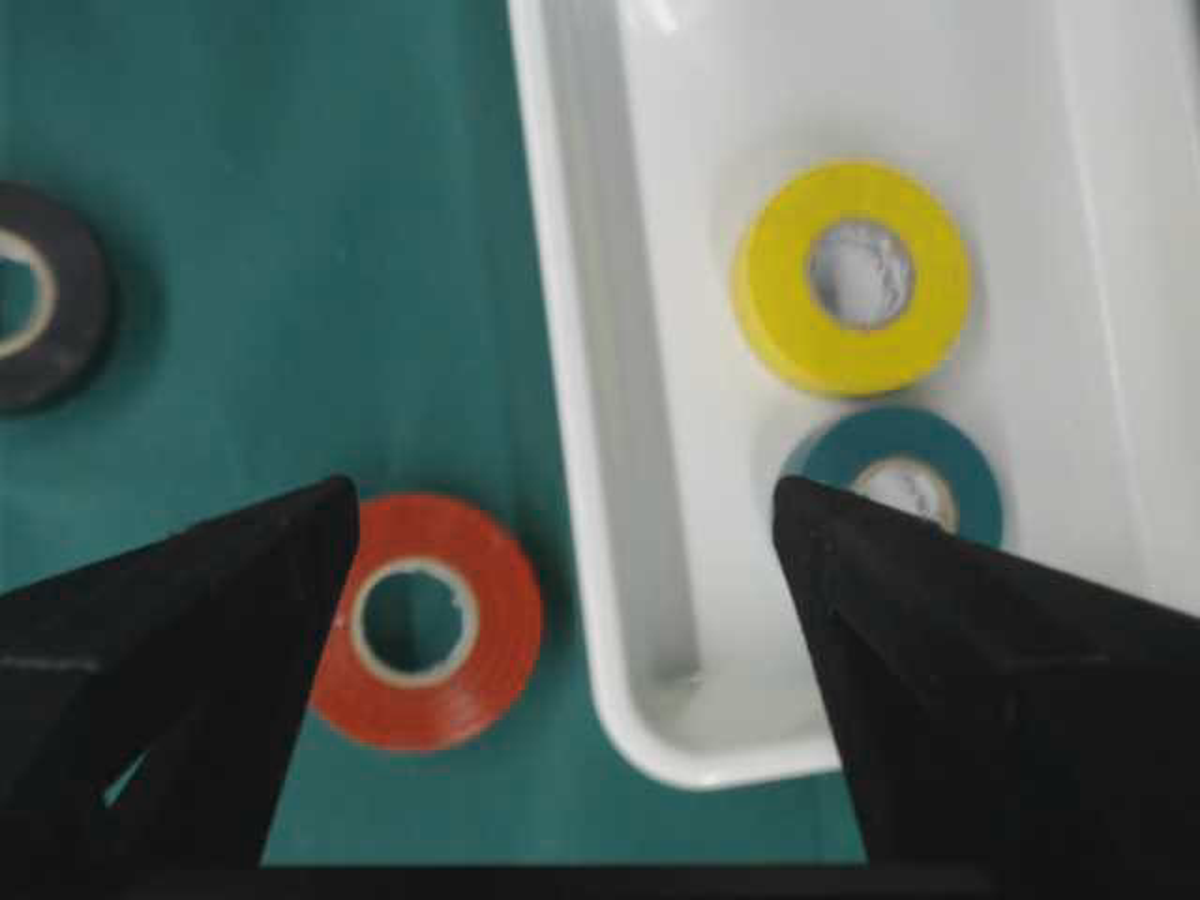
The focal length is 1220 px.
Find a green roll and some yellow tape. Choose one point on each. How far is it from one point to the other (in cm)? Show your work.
Green roll: pixel (902, 458), depth ≈ 37.7 cm
Yellow tape: pixel (822, 355), depth ≈ 37.4 cm
Offset in the image plane ≈ 4.1 cm
Depth offset = 37.7 − 37.4 = 0.3 cm
Straight-line distance = √(offset in the image plane² + depth offset²) = √(4.1² + 0.3²) = 4.1 cm
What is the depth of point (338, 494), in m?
0.15
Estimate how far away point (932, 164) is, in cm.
40.8
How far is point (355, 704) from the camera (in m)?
0.34
